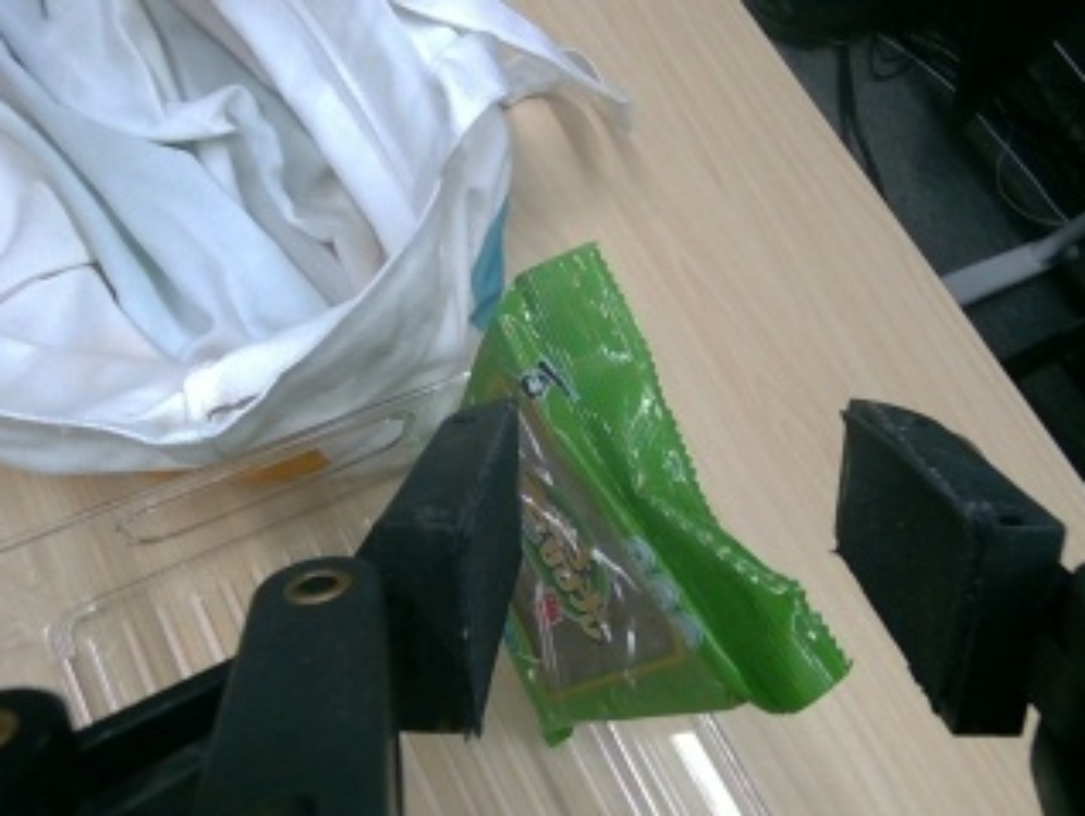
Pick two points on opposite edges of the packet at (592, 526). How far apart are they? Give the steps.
Real span: about 10.2 cm
Endpoints: (483, 350), (707, 713)
Span in the image = sqrt((707 - 483)^2 + (713 - 350)^2) = 427 px
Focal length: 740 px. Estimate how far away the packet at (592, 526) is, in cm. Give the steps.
Distance = focal length * real span / span in the image = 740 * 10.2 / 427 = 17.7 cm
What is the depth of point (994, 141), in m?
1.663
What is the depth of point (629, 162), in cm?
40.2
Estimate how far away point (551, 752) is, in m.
0.271
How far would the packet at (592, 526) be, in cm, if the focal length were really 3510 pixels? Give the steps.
Distance = focal length * real span / span in the image = 3510 * 10.2 / 427 = 83.8 cm
